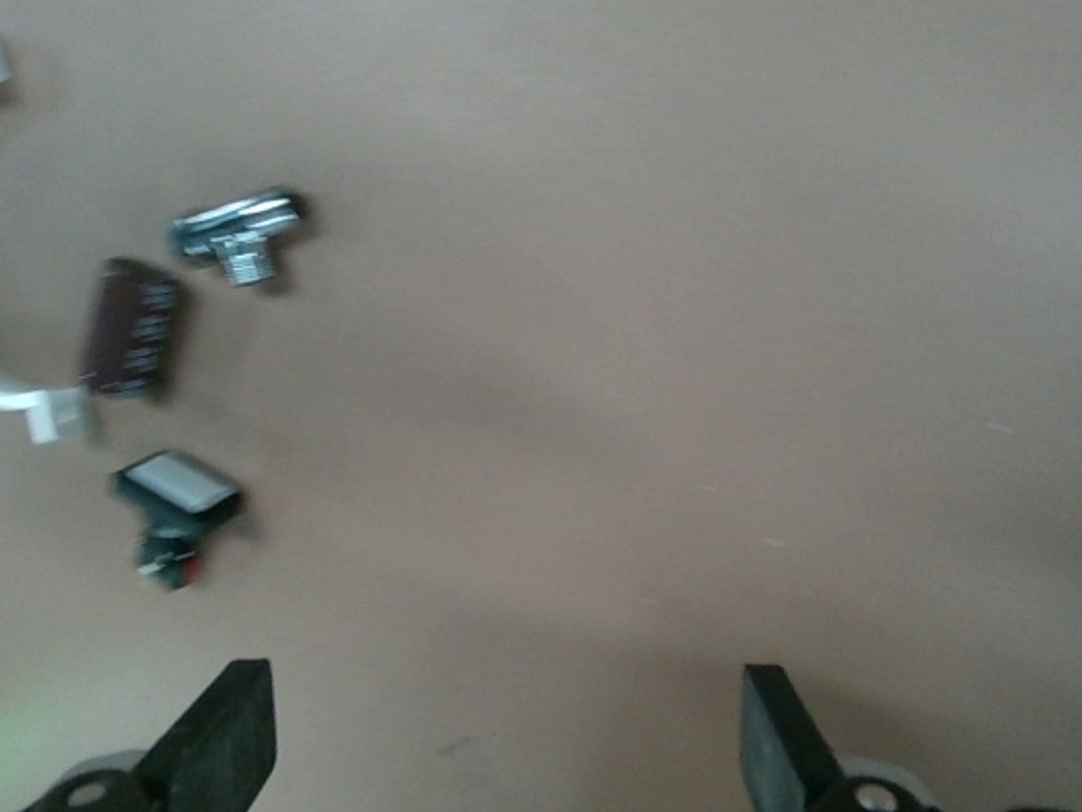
What's the span of the dark brown block along its longest direction? Approx. 2.5 in.
distance from the metal fitting at (240, 238) to the dark brown block at (138, 328)? Approx. 2.7 in.
